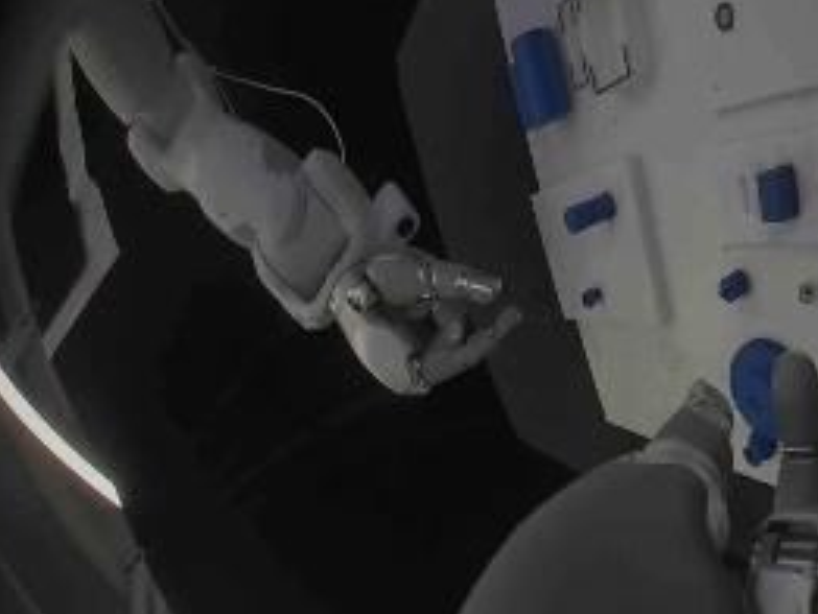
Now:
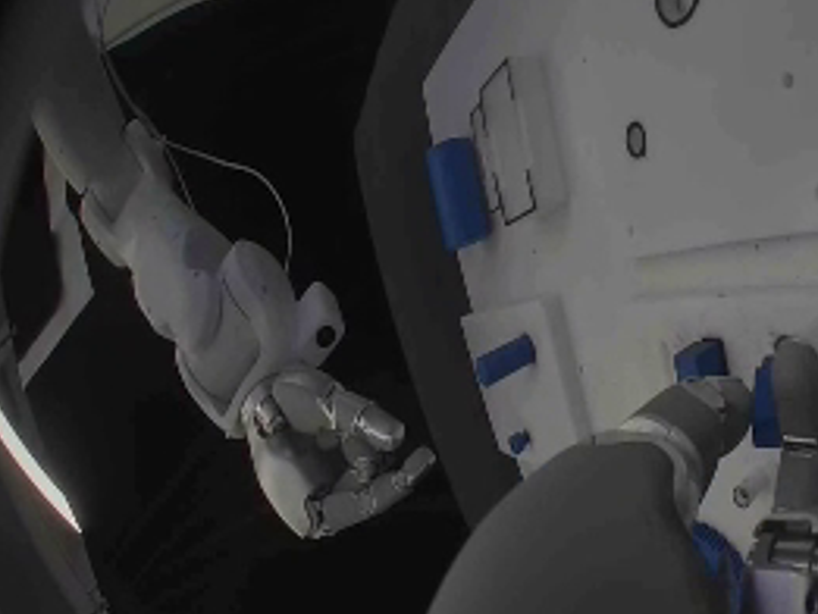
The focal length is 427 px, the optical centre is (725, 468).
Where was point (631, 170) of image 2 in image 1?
[720, 40]
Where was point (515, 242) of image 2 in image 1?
[596, 115]
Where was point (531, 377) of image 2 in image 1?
[610, 230]
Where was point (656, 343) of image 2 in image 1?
[735, 177]
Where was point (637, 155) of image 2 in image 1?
[725, 28]
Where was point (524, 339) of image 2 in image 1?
[605, 196]
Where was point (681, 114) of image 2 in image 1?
out of view
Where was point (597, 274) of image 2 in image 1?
[679, 130]
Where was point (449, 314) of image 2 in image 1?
[511, 202]
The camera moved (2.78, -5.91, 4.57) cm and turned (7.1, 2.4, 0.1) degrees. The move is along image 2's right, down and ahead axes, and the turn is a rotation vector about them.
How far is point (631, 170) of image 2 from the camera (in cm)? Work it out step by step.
In image 1: (720, 40)
Lens distortion: too large to triangulate
Depth ≈ 16.0 cm
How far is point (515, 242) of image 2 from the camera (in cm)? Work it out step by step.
In image 1: (596, 115)
Lens distortion: too large to triangulate
Depth ≈ 24.6 cm
